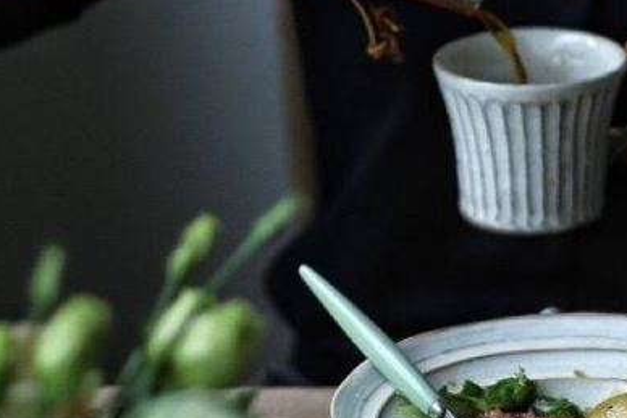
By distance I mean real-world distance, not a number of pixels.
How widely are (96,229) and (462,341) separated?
1.03 m

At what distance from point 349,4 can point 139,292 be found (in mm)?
645

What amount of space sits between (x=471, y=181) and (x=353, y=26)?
1.30ft

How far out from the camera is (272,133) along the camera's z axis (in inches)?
70.3

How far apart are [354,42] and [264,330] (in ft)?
2.95

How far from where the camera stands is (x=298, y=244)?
4.50 ft

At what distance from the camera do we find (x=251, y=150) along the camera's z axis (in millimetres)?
1794

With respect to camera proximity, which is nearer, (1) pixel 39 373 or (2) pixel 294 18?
(1) pixel 39 373

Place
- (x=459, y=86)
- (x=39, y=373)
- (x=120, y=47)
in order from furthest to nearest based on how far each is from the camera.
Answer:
(x=120, y=47) > (x=459, y=86) > (x=39, y=373)

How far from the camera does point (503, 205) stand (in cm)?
98

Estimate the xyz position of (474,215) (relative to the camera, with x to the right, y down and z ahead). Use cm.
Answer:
(10, 0, 101)

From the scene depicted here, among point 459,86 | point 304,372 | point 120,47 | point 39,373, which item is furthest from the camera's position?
point 120,47

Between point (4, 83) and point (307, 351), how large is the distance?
58cm

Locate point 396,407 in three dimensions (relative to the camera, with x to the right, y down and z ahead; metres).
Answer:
(0.04, 0.09, 0.80)

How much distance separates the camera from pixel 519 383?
825mm

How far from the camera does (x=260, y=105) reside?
1.77m

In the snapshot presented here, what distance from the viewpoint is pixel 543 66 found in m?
1.04

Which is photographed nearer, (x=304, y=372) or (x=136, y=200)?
(x=304, y=372)

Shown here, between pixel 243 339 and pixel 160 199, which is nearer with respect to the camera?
pixel 243 339

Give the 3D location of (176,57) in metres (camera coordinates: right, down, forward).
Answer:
(-0.14, -0.16, 1.76)

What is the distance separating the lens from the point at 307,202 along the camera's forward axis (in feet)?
4.75

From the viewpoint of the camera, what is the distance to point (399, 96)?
1.35m

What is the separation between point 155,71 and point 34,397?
1329mm
